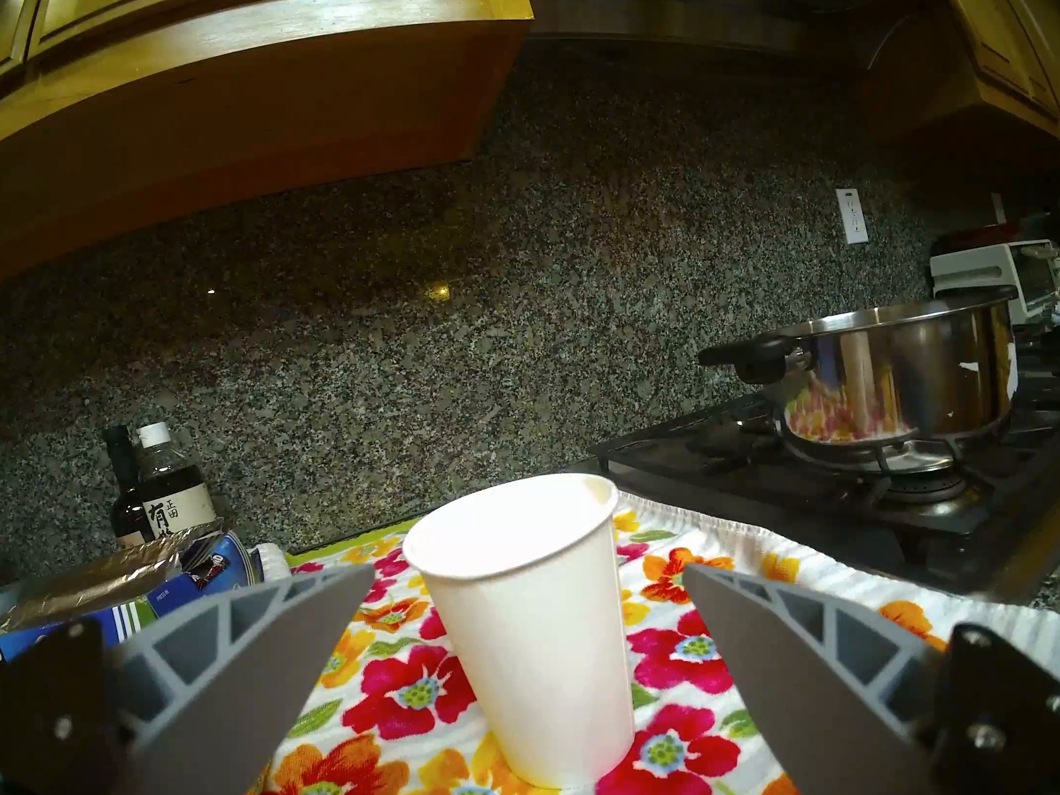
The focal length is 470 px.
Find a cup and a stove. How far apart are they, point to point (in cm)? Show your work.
Cup: at (546, 523), depth ~ 21.3 cm
Stove: at (967, 526), depth ~ 21.4 cm
Difference across the image ~ 22.4 cm
Depth difference = 21.4 - 21.3 = 0.1 cm
Total distance = sqrt(difference across the image**2 + depth difference**2) = sqrt(22.4**2 + 0.1**2) = 22.4 cm
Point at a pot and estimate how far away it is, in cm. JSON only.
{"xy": [880, 388], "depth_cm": 28.7}
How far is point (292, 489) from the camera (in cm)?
59.7
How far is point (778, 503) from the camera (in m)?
0.34
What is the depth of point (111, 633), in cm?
23.0
